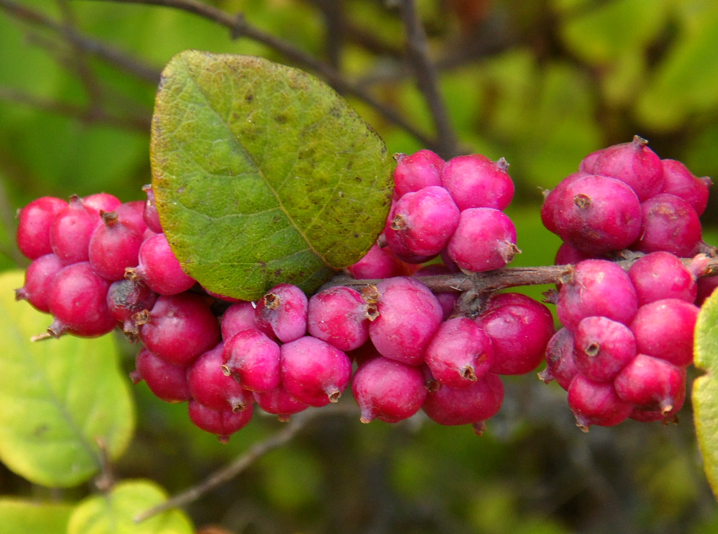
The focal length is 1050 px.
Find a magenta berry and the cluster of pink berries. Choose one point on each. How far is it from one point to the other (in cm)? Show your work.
Magenta berry: at (597, 215), depth: about 8.0 cm
Cluster of pink berries: at (619, 304), depth: about 7.6 cm
Gap in the image plane: about 0.7 cm
Depth gap = 8.0 - 7.6 = 0.4 cm
Total distance = sqrt(gap in the image plane^2 + depth gap^2) = sqrt(0.7^2 + 0.4^2) = 0.8 cm
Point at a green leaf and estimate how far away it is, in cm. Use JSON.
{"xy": [262, 173], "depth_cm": 8.1}
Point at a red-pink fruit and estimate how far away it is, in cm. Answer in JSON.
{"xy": [404, 319], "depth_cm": 7.9}
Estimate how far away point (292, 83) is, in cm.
7.9
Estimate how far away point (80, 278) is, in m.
0.09
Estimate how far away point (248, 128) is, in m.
0.08
